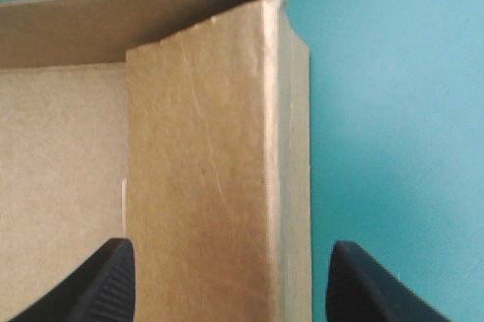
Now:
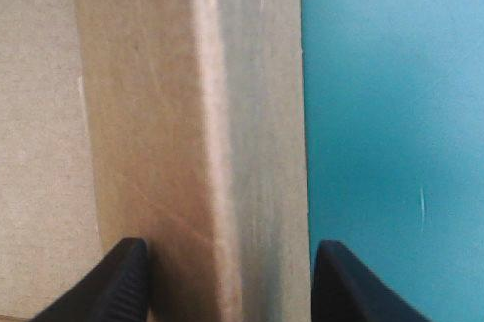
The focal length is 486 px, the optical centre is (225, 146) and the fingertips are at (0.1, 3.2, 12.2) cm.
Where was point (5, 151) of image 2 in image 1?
[68, 228]
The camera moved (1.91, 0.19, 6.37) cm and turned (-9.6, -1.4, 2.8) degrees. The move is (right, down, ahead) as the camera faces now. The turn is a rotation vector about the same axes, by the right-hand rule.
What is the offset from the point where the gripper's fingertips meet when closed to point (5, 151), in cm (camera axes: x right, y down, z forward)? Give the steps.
Same point in image 1: (68, 228)
Lens distortion: small
With the camera's turn undone = (68, 228) rotated by (9.6, 1.4, -2.8) degrees = (85, 153)
Disparity in x = 85 - 5 = 80 px
Pixels from centre = 85 - 225 = -140 px
Depth = (focal length · move right - pixels from centre · move ahead) / disparity = (486 · 1.91 - (-140) · 6.37) / 80 = (928.26 - (-891.8)) / 80 = 1820.06 / 80 = 22.8 cm
Right of the camera = (x - centre x) · depth / focal length = (5 - 225) · 22.8 / 486 = -10.3 cm
Down from the camera = (y - centre y) · depth / focal length = (151 - 146) · 22.8 / 486 = 0.2 cm
From the fingertips = (right, down, depth) - fingertips = (-10.3, 0.2, 22.8) - (0.1, 3.2, 12.2) = (-10.4, -3.0, 10.6) cm
Between the fingers? no
